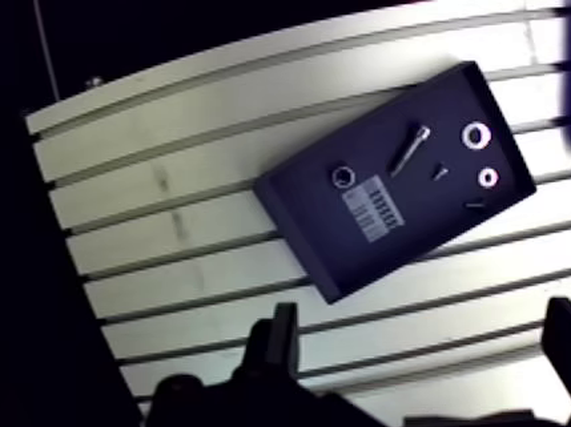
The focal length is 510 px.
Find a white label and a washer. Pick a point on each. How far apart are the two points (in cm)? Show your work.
White label: at (369, 204), depth ≈ 44.1 cm
Washer: at (478, 127), depth ≈ 41.3 cm
Gap in the image plane ≈ 11.3 cm
Depth gap = 44.1 - 41.3 = 2.8 cm
Straight-line distance = √(gap in the image plane² + depth gap²) = √(11.3² + 2.8²) = 11.6 cm
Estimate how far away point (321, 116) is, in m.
0.422
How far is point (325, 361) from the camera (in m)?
0.502
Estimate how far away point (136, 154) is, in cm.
43.8
